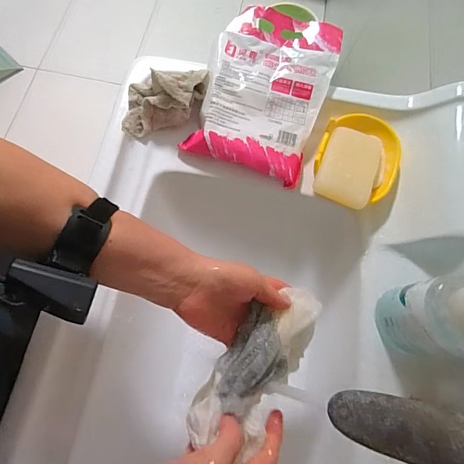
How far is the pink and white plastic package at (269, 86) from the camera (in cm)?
51.9
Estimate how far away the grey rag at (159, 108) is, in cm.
51.0
